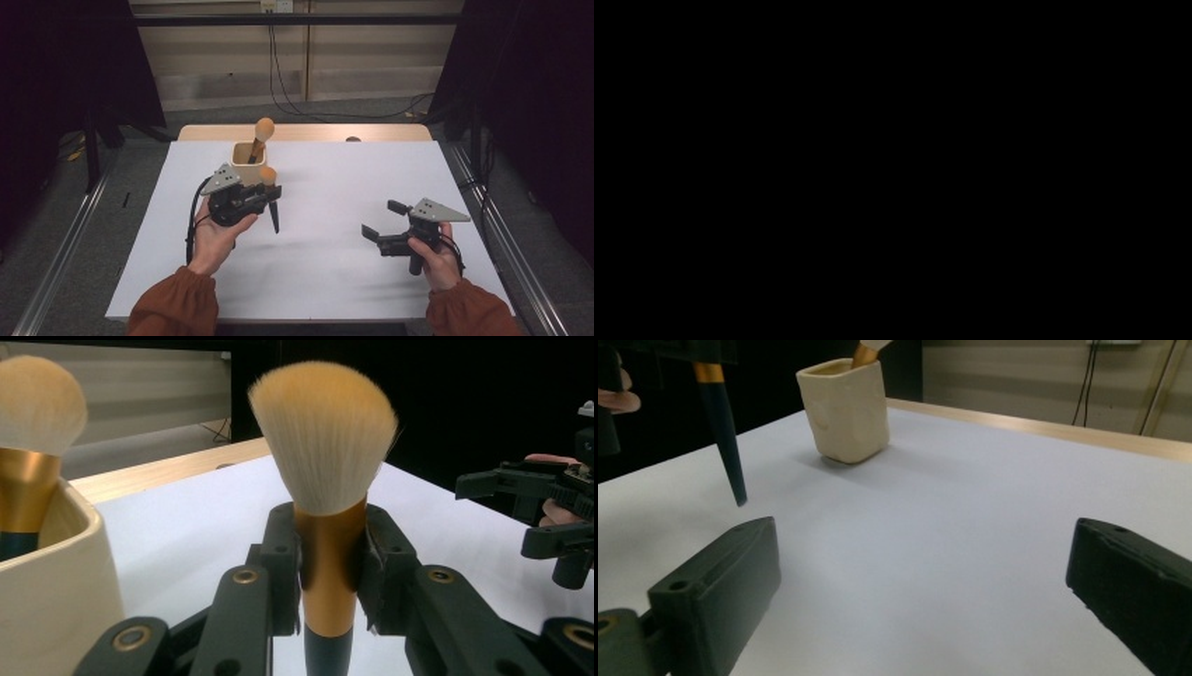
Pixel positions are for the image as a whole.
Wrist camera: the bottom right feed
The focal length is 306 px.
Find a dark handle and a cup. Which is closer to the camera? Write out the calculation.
Dark handle: pixel (727, 445), depth ≈ 22.7 cm
Cup: pixel (848, 409), depth ≈ 34.0 cm
Comparison: 22.7 < 34.0
Answer: dark handle
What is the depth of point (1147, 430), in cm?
119.7
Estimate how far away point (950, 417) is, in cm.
48.9
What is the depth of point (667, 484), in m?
0.407
